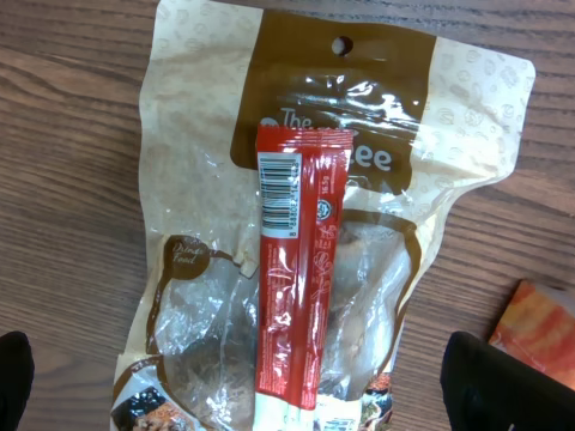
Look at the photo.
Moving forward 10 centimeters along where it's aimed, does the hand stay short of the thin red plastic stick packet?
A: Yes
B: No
B: No
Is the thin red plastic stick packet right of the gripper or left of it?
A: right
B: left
A: right
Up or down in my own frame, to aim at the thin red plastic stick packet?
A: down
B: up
B: up
